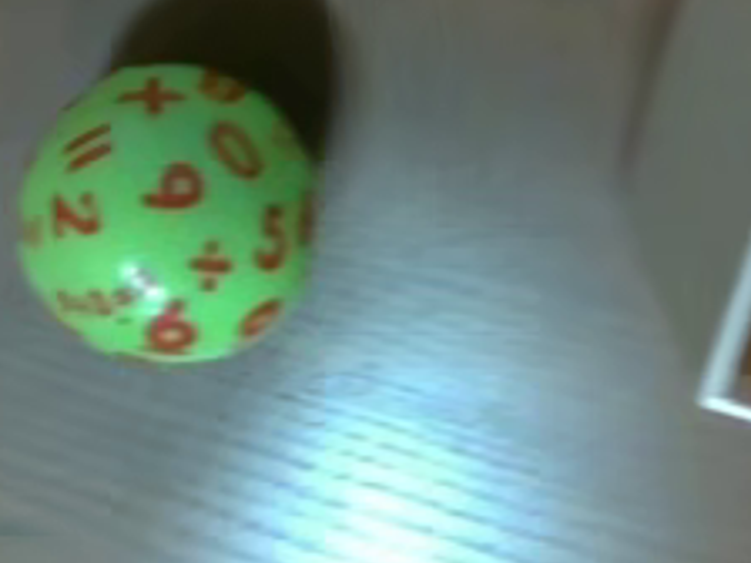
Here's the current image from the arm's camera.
Q: If you stood in front of the camera looking at it, would the green ball at column 165, row 192 be on your right?
A: yes
Q: Suppose a toy car drives from the green ball at column 165, row 192 straight to the photo's right side. Does it have to cross the middle of the photo?
A: yes
